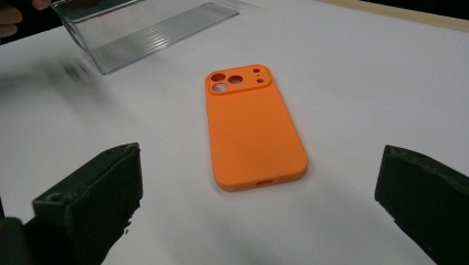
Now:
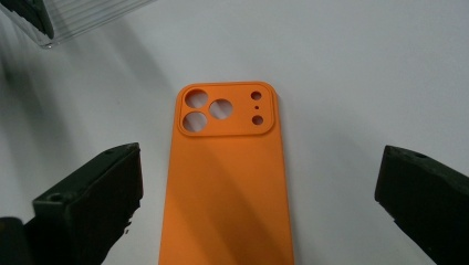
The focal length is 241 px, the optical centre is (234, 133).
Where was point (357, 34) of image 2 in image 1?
[314, 40]
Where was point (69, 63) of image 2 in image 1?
[124, 79]
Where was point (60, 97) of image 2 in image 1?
[121, 96]
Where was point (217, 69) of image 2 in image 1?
[227, 68]
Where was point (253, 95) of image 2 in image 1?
[255, 70]
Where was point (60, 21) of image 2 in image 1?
[114, 60]
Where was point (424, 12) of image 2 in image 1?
[353, 25]
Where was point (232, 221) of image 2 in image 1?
[255, 128]
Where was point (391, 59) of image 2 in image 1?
[338, 48]
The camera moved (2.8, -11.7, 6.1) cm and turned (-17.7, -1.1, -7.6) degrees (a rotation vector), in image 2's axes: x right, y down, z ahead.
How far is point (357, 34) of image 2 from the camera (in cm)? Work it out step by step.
Same point in image 1: (314, 40)
Lens distortion: small
Without the rotation = (314, 40) rotated by (17.7, 1.1, 7.6) degrees = (354, -46)
Shift in y = -46 - 34 = -80 px
Pixels from centre = -46 - 133 = -179 px
Depth = (focal length · move down - pixels from centre · move ahead) / shift = (241 · (-11.7) - (-179) · 6.1) / (-80) = (-2819.7 - (-1091.9)) / (-80) = -1727.8 / (-80) = 21.6 cm
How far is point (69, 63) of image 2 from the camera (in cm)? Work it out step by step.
Same point in image 1: (124, 79)
Lens distortion: small
Without the rotation = (124, 79) rotated by (17.7, 1.1, 7.6) degrees = (129, -24)
Shift in y = -24 - 63 = -87 px
Pixels from centre = -24 - 133 = -157 px
Depth = (focal length · move down - pixels from centre · move ahead) / shift = (241 · (-11.7) - (-157) · 6.1) / (-87) = (-2819.7 - (-957.7)) / (-87) = -1862 / (-87) = 21.4 cm
